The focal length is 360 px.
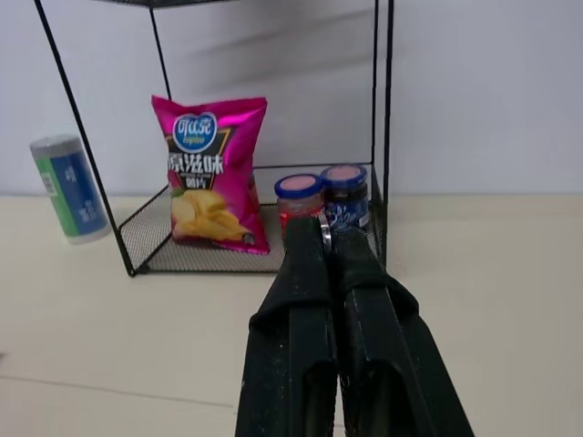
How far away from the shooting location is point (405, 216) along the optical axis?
0.500 m

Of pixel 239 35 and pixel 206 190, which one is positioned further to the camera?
pixel 239 35

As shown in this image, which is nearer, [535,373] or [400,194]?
[535,373]

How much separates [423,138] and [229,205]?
302 mm

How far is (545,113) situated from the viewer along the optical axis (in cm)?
47.6

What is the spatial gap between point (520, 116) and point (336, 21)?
0.280 m

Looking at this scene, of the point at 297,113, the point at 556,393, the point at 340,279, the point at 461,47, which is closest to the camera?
the point at 340,279

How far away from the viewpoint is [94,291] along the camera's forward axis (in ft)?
1.341

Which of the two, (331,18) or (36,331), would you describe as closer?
(36,331)

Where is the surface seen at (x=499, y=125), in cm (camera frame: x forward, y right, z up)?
(49.4, 29.4, 12.9)

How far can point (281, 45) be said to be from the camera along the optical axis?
50.6 centimetres

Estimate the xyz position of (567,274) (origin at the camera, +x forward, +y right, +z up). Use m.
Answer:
(0.359, 0.282, -0.056)

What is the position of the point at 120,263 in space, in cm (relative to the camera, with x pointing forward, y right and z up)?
(46.1, -21.5, -5.8)

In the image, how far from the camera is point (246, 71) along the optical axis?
53.2 cm

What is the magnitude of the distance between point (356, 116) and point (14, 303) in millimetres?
493

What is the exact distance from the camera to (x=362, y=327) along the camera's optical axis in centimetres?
6.0

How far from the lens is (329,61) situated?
0.500m

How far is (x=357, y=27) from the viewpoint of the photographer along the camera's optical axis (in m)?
0.475

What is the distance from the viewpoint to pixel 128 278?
0.427 m

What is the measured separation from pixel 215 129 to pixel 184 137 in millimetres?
37

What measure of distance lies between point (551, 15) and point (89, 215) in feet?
2.145

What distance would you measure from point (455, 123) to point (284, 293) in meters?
0.518

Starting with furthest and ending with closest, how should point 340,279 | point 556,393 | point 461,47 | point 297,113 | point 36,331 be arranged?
point 297,113, point 461,47, point 36,331, point 556,393, point 340,279
